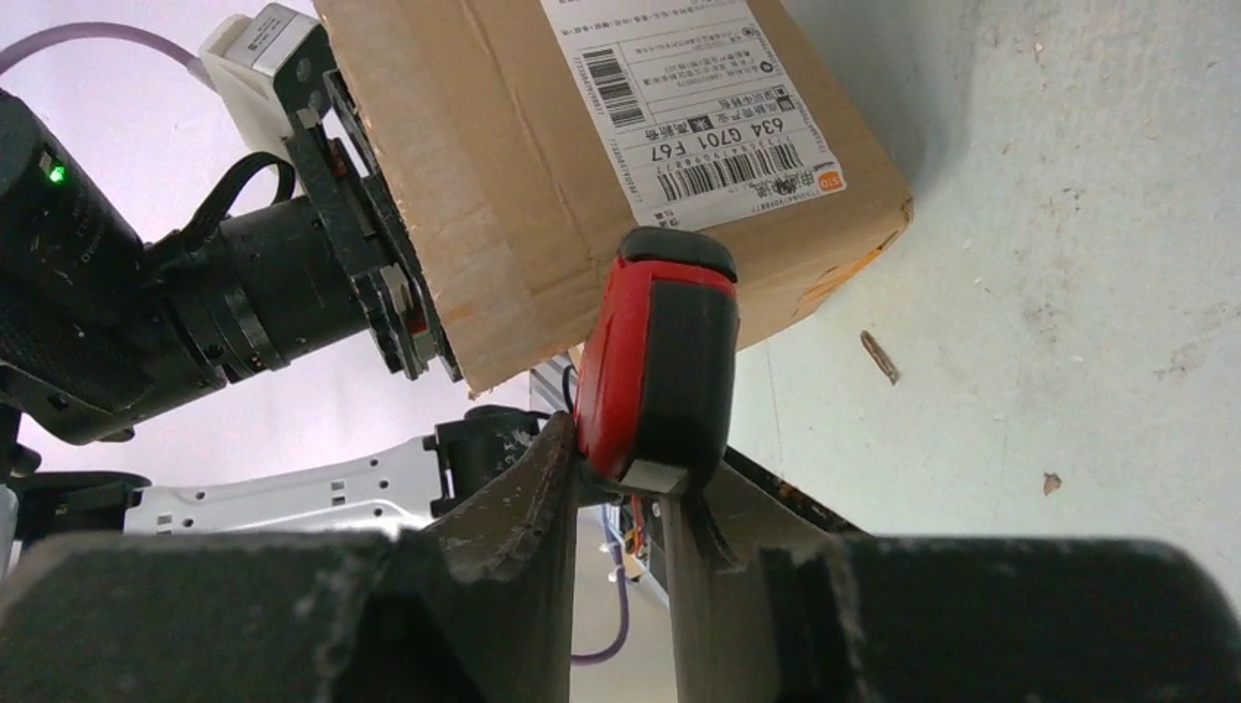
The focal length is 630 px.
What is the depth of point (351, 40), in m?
0.182
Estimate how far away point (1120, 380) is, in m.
0.179
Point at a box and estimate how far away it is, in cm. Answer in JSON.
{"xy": [575, 117], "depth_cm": 17.9}
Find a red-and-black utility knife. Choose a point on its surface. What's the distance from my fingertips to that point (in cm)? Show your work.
Where the fingertips would meet: at (622, 428), depth ≈ 14.9 cm
Red-and-black utility knife: at (657, 369), depth ≈ 9.0 cm
Forward = object depth − fingertip depth = 9.0 − 14.9 = -5.9 cm
Right of the fingertips ≈ 0.5 cm
Down from the fingertips ≈ -1.5 cm
Distance = √(forward² + right² + down²) = √((-5.9)² + 0.5² + (-1.5)²) = 6.1 cm
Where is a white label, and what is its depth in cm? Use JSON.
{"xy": [709, 131], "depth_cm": 18.5}
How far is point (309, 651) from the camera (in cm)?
3.3
